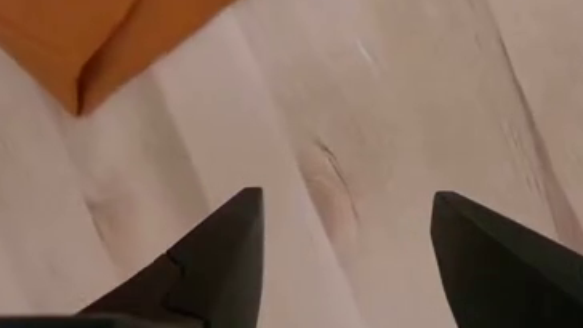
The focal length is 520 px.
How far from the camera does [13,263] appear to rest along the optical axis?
0.238 m

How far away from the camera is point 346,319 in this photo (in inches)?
8.78

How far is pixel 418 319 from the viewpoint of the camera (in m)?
0.220

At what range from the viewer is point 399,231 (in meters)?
0.215

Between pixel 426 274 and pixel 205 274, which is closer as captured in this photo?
pixel 205 274

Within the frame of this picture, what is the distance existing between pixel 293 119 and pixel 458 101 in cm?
6.6

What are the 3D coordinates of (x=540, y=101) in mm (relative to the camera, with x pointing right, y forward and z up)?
(97, 200, 24)

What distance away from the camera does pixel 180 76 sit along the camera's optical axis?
215 mm

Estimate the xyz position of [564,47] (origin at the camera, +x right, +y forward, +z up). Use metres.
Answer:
(0.105, 0.196, 0.045)

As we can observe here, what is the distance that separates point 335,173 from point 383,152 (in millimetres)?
21

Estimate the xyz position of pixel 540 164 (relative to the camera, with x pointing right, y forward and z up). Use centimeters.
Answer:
(9.8, 20.4, 0.0)

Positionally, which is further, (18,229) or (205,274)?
(18,229)

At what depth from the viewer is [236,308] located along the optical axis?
0.078 m

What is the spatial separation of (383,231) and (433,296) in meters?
0.034

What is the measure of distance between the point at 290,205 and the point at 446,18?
98mm

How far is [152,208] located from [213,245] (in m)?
0.155

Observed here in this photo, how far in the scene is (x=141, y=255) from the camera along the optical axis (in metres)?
0.230

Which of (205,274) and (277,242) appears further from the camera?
(277,242)

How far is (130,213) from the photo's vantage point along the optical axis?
227 millimetres

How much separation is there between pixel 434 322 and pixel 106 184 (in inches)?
5.93

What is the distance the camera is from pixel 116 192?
8.92 inches
